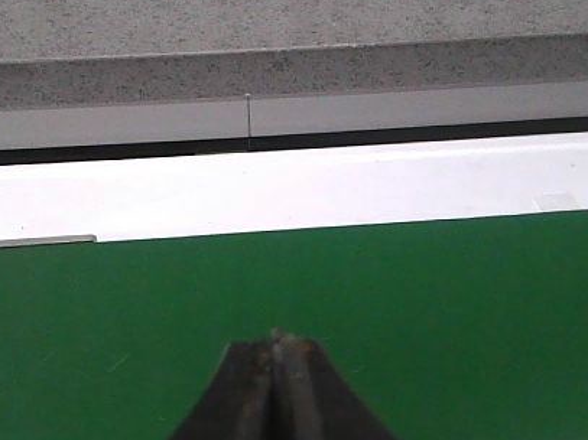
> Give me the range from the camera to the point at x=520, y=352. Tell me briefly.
356mm from the camera.
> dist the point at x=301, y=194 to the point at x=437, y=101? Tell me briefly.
Around 136mm, point to point.
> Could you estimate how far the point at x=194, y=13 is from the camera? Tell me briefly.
Roughly 560mm.
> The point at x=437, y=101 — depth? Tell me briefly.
Looks like 576mm.
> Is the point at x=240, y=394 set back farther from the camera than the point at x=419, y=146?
no
